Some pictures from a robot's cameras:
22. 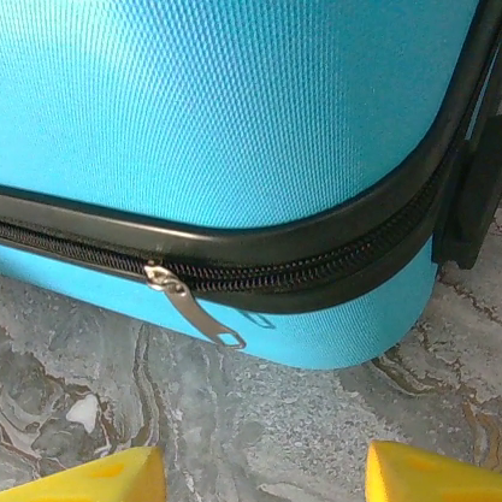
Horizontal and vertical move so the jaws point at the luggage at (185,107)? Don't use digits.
left two centimetres; up six centimetres

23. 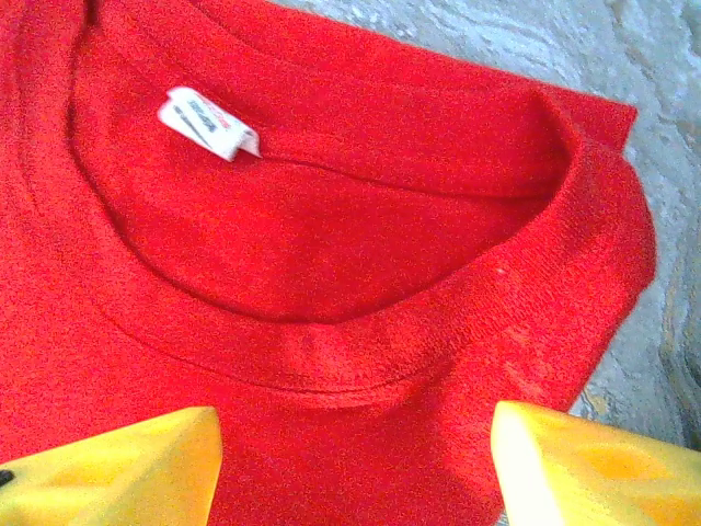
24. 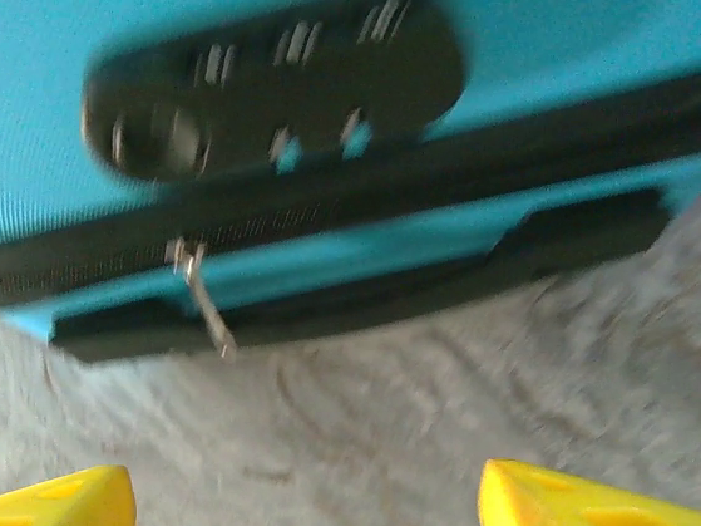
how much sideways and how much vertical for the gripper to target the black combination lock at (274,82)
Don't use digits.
left one centimetre; up seven centimetres

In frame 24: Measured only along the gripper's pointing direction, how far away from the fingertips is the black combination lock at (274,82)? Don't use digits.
four centimetres

